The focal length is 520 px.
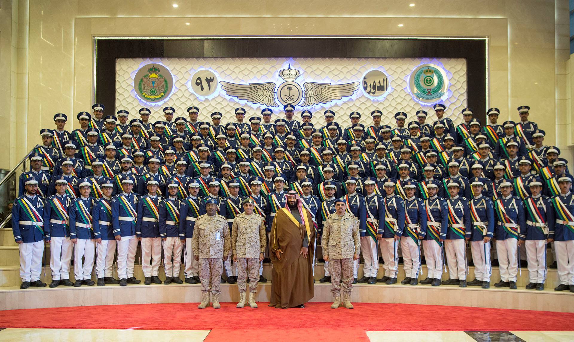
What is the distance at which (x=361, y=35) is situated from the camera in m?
14.0

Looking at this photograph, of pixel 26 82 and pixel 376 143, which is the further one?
pixel 26 82

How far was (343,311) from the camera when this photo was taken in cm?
786

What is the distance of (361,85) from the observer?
1409 centimetres

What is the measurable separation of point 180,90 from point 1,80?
4.33 meters

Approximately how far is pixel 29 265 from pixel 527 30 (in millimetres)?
12949

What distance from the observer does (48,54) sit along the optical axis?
13633 millimetres

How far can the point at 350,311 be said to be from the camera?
7.88 meters

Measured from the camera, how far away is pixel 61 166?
988 centimetres

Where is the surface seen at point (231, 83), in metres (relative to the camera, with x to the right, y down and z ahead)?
(-1.51, -2.38, 14.12)

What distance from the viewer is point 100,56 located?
548 inches

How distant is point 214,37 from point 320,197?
6440 millimetres

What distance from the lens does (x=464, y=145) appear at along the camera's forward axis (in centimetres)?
1102

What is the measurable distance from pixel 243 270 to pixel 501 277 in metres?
4.34

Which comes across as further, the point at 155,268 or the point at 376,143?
the point at 376,143

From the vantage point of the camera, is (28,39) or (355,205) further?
(28,39)

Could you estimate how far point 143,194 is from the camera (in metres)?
9.60

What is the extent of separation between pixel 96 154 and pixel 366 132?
582cm

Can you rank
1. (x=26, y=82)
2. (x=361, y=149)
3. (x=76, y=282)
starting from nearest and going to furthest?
(x=76, y=282)
(x=361, y=149)
(x=26, y=82)

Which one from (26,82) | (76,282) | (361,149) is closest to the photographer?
(76,282)

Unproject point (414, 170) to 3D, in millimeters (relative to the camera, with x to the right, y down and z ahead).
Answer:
(2504, -12, 10227)

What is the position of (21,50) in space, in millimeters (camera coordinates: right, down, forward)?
(-6897, -3140, 13477)

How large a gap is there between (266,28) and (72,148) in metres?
6.31
